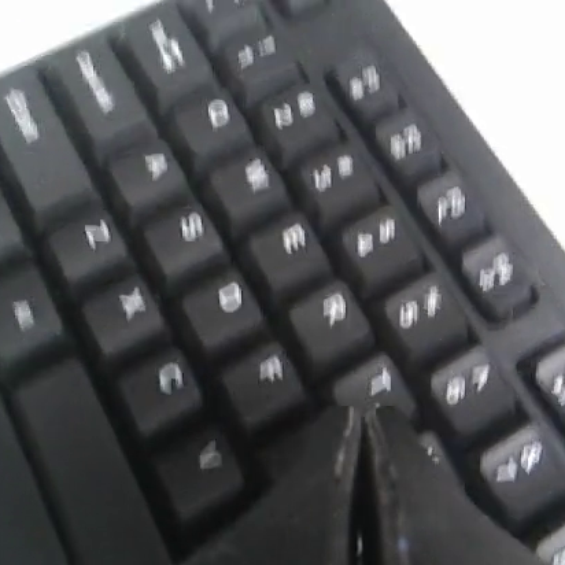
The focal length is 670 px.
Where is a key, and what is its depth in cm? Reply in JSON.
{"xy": [114, 542], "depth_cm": 13.5}
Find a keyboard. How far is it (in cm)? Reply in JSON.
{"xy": [221, 222], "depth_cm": 15.7}
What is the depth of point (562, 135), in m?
0.190
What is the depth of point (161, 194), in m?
0.158
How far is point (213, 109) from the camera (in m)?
0.165
